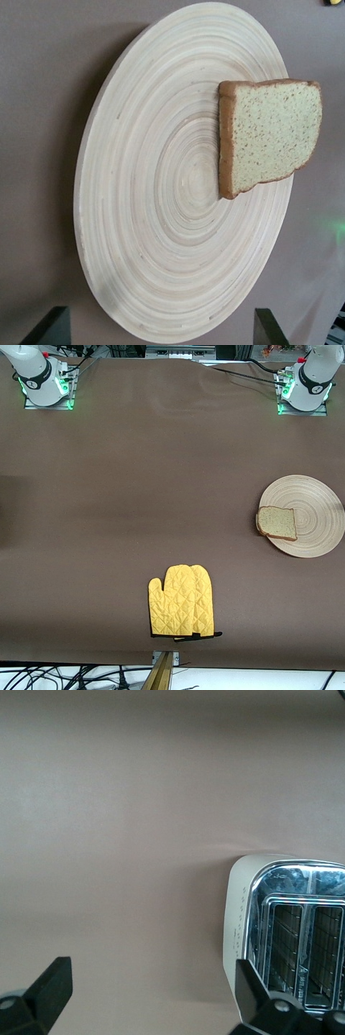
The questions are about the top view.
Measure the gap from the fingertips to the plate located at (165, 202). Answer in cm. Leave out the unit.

12.0

